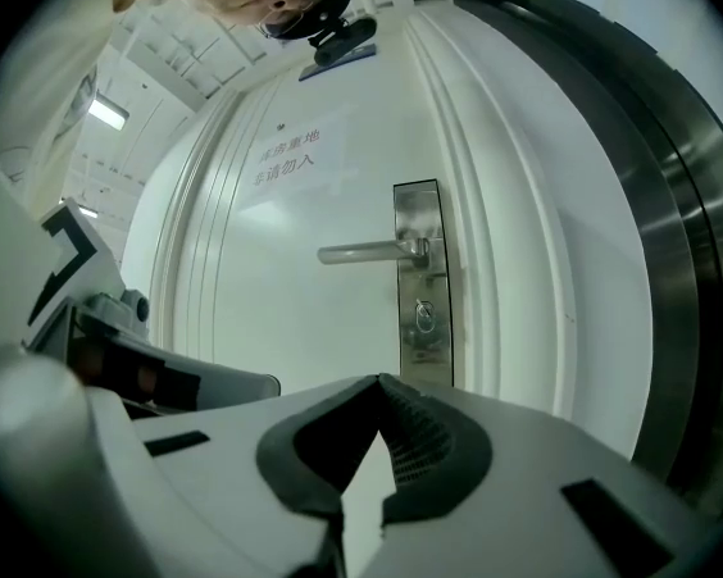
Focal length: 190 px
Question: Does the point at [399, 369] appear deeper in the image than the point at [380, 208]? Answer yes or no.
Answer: no

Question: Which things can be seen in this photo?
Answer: A white door with a metal lever handle and lock plate, a sign with red Chinese characters, ceiling lights, part of a person and a gripper are visible.

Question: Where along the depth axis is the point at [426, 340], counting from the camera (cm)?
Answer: The depth is 22.7 centimeters.

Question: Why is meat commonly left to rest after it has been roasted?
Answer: Resting allows the juices to redistribute, so the meat stays moist when it is carved.

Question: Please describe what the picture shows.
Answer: The picture shows a wide-angle view of a gripper in front of a white door that has a silver lever handle and a notice in red Chinese characters.

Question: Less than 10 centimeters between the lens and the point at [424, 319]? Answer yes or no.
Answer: no

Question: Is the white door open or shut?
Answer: It appears to be shut.

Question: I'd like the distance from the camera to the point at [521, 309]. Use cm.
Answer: 16.4 centimeters.

